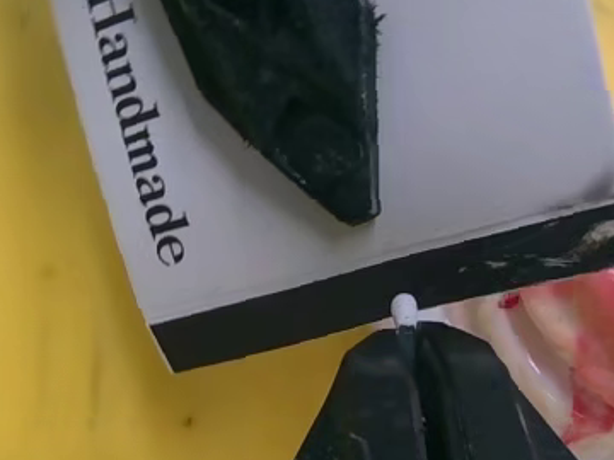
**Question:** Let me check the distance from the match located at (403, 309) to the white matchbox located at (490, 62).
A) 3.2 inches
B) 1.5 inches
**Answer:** B)

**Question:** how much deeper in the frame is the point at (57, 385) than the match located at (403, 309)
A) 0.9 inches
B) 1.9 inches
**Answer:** B)

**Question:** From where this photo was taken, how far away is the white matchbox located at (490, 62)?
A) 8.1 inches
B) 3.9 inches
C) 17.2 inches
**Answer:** B)

